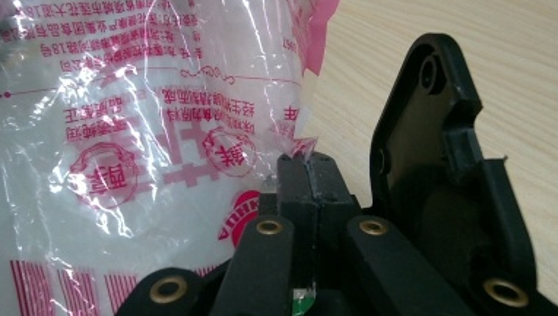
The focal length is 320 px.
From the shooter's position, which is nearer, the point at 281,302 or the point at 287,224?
the point at 281,302

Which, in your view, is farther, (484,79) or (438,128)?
(484,79)

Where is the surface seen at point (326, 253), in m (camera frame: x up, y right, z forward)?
(-0.025, 0.012, 0.083)

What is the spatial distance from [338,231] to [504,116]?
0.220 m

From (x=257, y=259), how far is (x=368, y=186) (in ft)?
0.588

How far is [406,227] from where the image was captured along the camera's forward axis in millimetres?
86

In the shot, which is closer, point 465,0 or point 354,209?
point 354,209

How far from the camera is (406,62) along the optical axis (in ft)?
0.245

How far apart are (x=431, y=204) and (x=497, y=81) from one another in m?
0.237

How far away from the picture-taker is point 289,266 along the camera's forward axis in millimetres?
60

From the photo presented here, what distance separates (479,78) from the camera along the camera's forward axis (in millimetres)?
254

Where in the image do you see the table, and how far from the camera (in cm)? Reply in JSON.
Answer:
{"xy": [522, 62], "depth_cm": 25.4}

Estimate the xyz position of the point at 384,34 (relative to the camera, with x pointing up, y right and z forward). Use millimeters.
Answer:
(114, 98, 293)

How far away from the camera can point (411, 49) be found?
2.81 inches

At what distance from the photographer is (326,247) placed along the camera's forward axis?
3.28 inches

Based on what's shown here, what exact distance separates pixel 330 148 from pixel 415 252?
0.188 meters

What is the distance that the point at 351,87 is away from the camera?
273 mm

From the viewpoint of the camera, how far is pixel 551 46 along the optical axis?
256 mm
